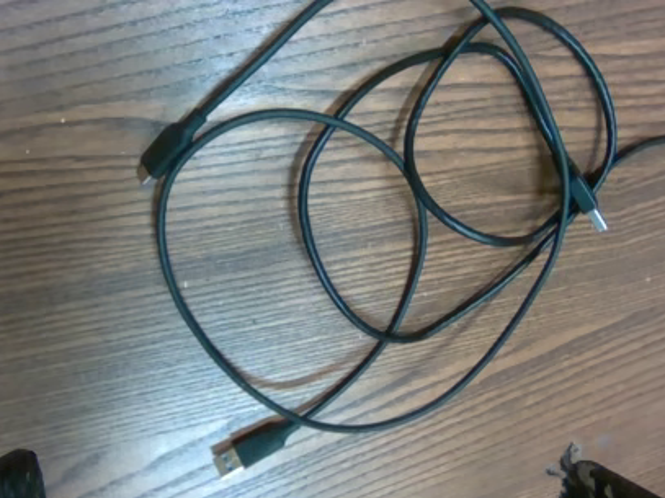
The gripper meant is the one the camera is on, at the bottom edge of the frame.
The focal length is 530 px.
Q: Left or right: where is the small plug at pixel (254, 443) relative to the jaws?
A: left
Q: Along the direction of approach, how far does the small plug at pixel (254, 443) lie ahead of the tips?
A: approximately 0.152 metres
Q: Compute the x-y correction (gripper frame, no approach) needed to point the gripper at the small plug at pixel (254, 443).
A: left: 0.029 metres, down: 0.126 metres
